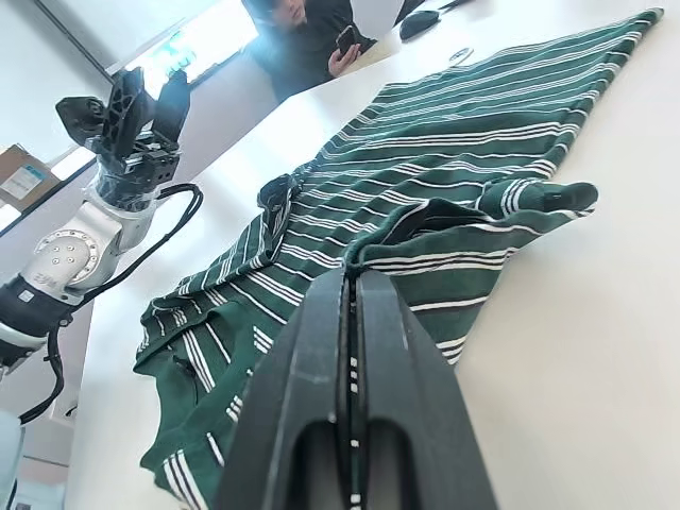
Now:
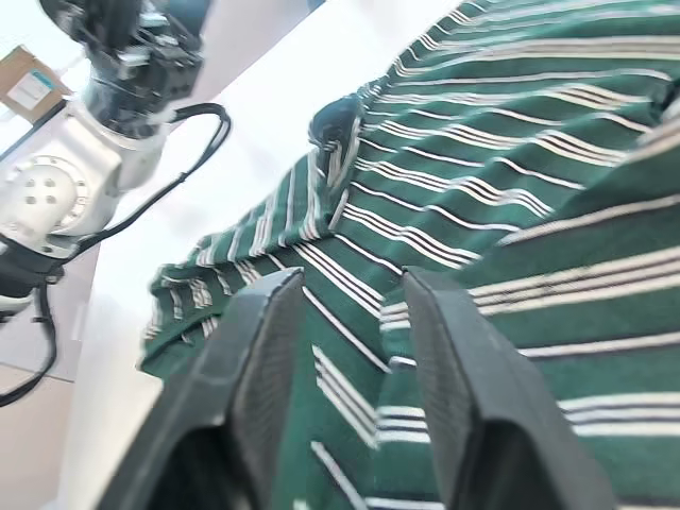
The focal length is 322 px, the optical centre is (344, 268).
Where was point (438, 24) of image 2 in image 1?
[349, 124]
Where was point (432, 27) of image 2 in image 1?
[346, 125]
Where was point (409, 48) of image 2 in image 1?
[330, 140]
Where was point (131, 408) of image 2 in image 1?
[126, 404]
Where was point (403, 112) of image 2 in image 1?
[323, 182]
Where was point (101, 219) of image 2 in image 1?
[105, 274]
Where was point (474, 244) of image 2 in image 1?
[344, 254]
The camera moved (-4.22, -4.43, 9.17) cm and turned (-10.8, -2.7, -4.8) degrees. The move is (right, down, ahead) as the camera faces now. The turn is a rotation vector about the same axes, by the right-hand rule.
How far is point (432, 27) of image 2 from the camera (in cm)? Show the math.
In image 1: (346, 125)
Lens distortion: small
With the camera's turn undone = (346, 125) rotated by (10.8, 2.7, 4.8) degrees = (378, 46)
Disparity in x = 378 − 432 = -54 px
Pixels from centre = 378 − 344 = 34 px
Depth = (focal length × move right − pixels from centre × move ahead) / disparity = (322 × (-4.22) − 34 × 9.17) / (-54) = (-1358.84 − 311.78) / (-54) = -1670.62 / (-54) = 30.9 cm
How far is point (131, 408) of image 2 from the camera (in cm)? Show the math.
In image 1: (126, 404)
Lens distortion: small
With the camera's turn undone = (126, 404) rotated by (10.8, 2.7, 4.8) degrees = (151, 318)
Disparity in y = 318 − 408 = -90 px
Pixels from centre = 318 − 268 = 50 px
Depth = (focal length × move down − pixels from centre × move ahead) / disparity = (322 × (-4.43) − 50 × 9.17) / (-90) = (-1426.46 − 458.5) / (-90) = -1884.96 / (-90) = 20.9 cm
